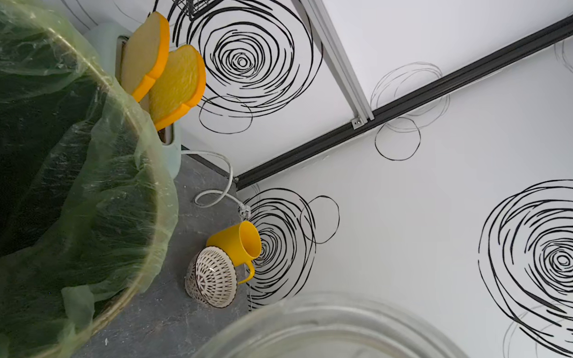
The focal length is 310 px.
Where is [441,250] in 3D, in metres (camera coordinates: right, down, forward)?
(0.341, 0.147, 0.620)

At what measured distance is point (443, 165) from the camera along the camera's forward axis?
684 millimetres

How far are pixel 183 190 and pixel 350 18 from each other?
1.575 ft

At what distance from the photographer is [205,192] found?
76.8 centimetres

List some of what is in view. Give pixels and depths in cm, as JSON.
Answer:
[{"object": "green liner", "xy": [37, 158], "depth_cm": 29.7}]

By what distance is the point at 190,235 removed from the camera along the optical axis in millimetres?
678

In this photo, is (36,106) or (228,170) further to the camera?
(228,170)

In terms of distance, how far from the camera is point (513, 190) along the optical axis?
586mm

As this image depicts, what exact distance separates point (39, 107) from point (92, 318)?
17.5 centimetres

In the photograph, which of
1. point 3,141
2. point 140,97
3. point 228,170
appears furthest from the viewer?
point 228,170

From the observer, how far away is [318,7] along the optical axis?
524 millimetres

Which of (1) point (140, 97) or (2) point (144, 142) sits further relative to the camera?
(1) point (140, 97)

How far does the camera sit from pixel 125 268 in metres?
0.24

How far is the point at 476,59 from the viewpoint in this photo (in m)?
0.70

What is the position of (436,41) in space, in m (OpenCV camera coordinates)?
(0.332, -0.282, 0.647)

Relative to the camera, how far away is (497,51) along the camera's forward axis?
690 millimetres

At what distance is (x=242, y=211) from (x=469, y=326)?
61.9 centimetres

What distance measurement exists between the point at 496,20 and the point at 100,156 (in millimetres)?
762
